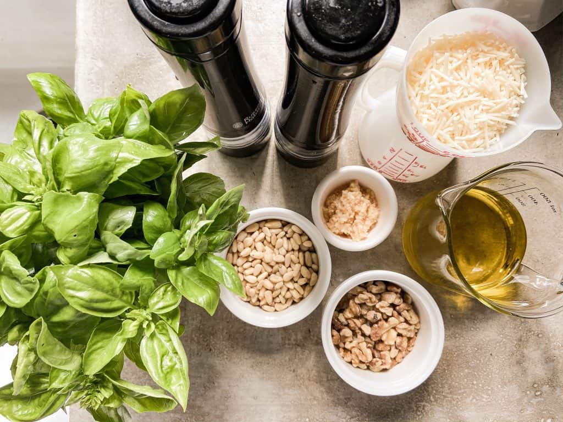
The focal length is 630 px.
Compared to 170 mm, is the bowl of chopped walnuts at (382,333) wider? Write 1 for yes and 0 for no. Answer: 0
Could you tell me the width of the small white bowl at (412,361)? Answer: 88 mm
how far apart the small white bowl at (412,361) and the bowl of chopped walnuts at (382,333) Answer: 29 mm
